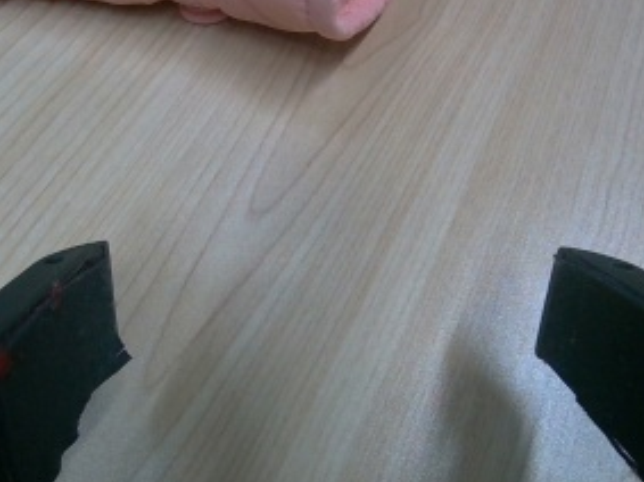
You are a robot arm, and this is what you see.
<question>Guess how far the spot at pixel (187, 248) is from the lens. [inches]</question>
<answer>roughly 5.0 inches</answer>
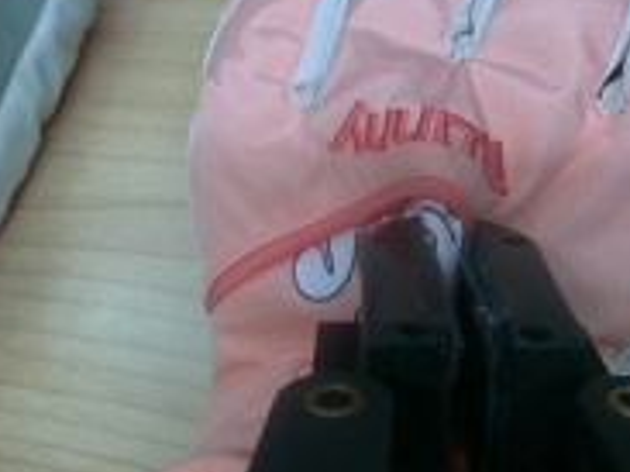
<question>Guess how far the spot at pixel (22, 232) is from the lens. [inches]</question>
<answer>roughly 7.9 inches</answer>
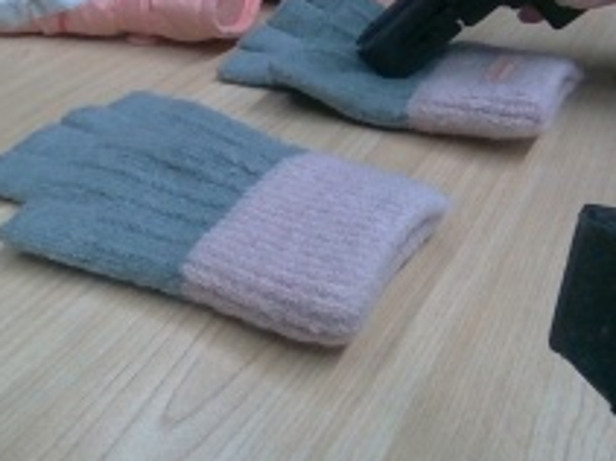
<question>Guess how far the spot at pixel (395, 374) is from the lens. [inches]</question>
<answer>roughly 6.8 inches</answer>
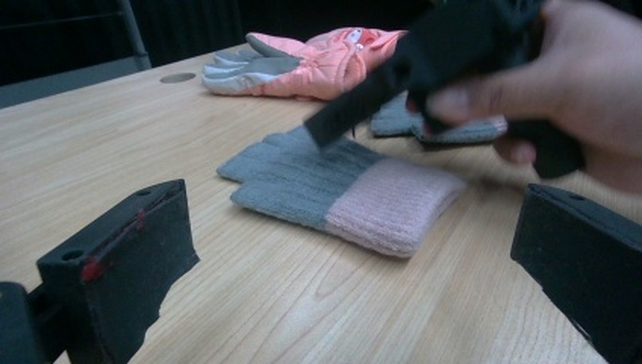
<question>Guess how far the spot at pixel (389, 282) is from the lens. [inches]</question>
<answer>roughly 6.3 inches</answer>
